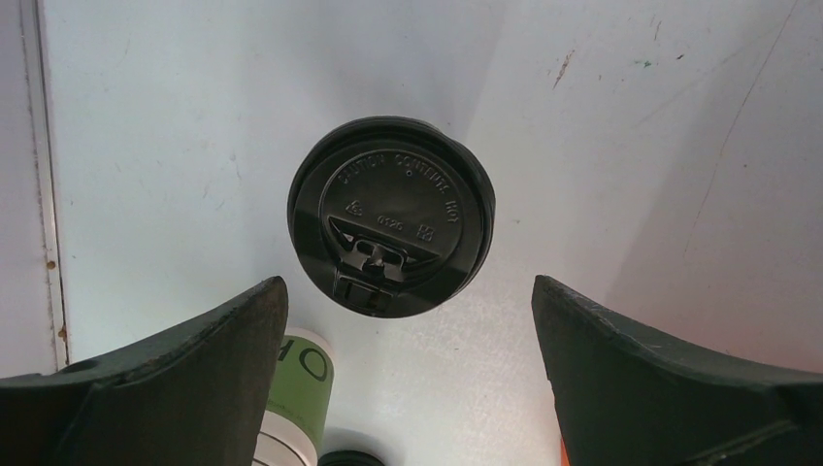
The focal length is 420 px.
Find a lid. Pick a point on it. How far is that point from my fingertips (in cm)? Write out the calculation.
Where the fingertips would meet: at (409, 284), depth ≈ 14.9 cm
Lid: at (392, 193), depth ≈ 16.5 cm
Ahead = object depth - fingertip depth = 16.5 - 14.9 = 1.6 cm
Right of the fingertips ≈ -0.7 cm
Down from the fingertips ≈ -3.4 cm
Total distance = sqrt(ahead^2 + right^2 + down^2) = sqrt(1.6^2 + (-0.7)^2 + (-3.4)^2) = 3.8 cm
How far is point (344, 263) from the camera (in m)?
0.177
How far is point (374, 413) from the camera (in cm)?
37.3
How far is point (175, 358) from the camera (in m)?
0.079
